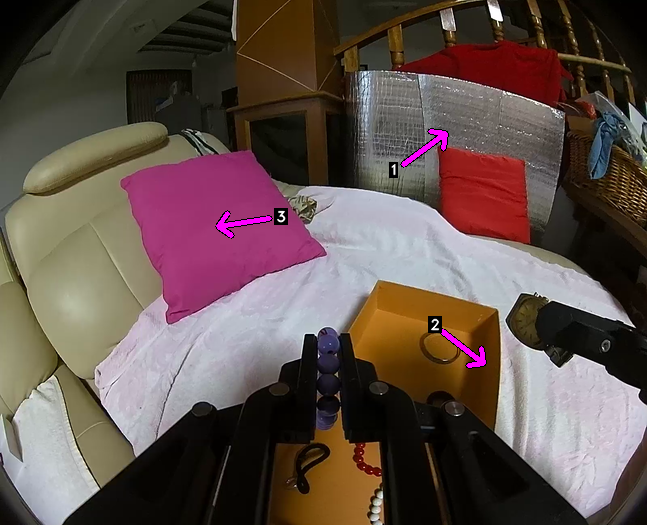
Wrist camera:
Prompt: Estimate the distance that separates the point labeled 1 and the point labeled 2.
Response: It's about 96.6 cm.

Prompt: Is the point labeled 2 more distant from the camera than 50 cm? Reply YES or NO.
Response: NO

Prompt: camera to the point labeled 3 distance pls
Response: About 46.8 cm from the camera.

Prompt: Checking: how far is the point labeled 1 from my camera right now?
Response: Estimated at 83.5 cm.

